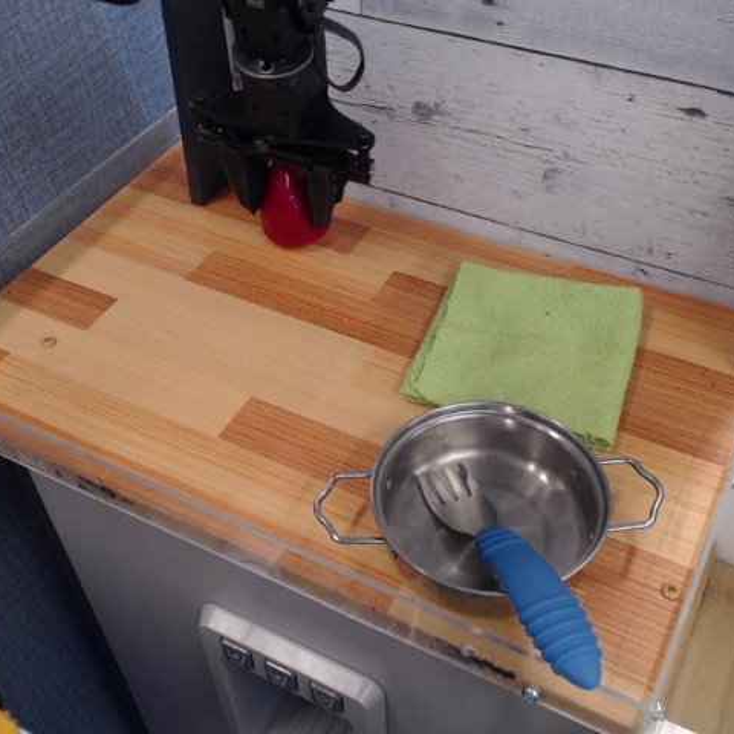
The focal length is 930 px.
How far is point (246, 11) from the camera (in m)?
0.42
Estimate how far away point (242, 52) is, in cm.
44.6
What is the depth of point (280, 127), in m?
0.48
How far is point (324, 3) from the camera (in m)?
0.45
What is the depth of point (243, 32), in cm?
43.5
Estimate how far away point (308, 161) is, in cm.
50.4
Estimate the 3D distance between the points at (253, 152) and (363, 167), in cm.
6.4
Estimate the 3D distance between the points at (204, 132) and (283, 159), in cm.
4.7
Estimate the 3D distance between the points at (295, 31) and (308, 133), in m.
0.06
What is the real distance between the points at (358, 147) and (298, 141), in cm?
3.2
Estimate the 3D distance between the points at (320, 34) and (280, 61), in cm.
4.2
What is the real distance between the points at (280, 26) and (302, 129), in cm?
6.8
